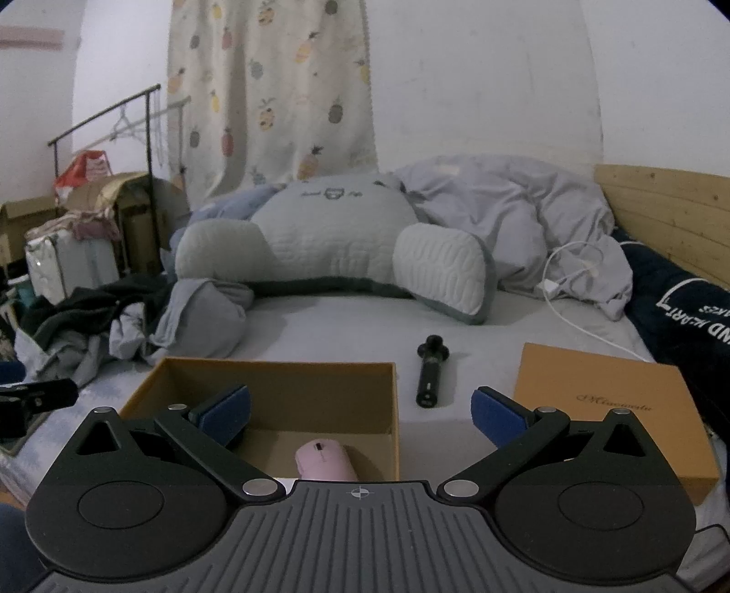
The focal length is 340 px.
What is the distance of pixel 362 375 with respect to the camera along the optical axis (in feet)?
1.22

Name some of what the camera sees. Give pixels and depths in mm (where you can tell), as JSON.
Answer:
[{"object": "open brown cardboard box", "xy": [278, 383], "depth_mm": 384}, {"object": "wooden headboard", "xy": [671, 215]}, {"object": "large grey cushion", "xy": [329, 247], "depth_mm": 799}, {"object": "pink mouse", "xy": [325, 461], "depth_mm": 341}, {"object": "white charger cable", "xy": [550, 286]}]

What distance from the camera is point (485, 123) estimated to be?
49.61 inches

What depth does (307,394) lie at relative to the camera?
1.279ft

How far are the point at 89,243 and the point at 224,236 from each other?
896 mm

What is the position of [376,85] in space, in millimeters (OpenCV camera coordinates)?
(62, -968, 1288)

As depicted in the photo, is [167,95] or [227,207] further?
[167,95]

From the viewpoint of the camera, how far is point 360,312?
0.78 meters

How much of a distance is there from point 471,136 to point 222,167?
1.15 metres

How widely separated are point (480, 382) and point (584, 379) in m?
0.17

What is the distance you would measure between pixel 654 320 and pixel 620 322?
97mm

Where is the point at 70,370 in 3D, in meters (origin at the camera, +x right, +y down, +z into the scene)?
(-0.586, 0.130, 0.494)

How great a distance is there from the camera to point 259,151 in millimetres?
1456

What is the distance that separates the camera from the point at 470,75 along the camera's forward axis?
119.3 centimetres

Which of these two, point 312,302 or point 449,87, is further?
point 449,87

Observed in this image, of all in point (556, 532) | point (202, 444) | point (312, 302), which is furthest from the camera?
point (312, 302)

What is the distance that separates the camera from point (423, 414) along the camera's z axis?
0.45 metres

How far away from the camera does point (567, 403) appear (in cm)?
36.1
